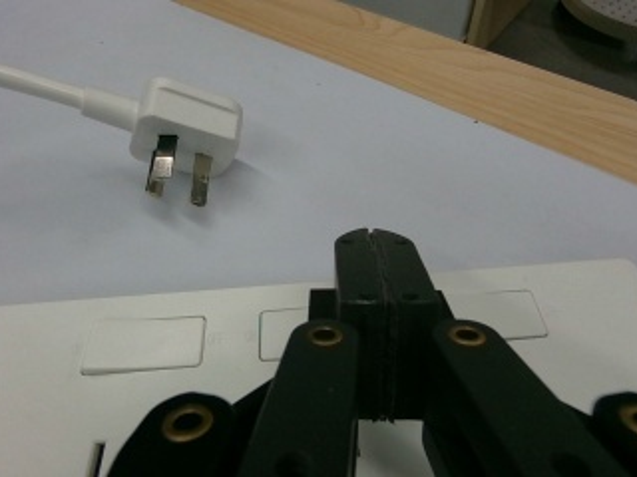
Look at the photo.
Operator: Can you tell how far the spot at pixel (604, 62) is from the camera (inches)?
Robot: 51.8 in
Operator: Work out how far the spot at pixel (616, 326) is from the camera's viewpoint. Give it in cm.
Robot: 10.8 cm
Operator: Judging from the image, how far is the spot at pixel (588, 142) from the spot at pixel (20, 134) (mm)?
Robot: 280 mm
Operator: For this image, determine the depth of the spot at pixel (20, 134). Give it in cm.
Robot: 20.5 cm
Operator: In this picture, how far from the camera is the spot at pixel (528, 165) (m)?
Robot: 0.180 m
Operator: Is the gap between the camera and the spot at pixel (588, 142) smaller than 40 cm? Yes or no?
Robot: yes
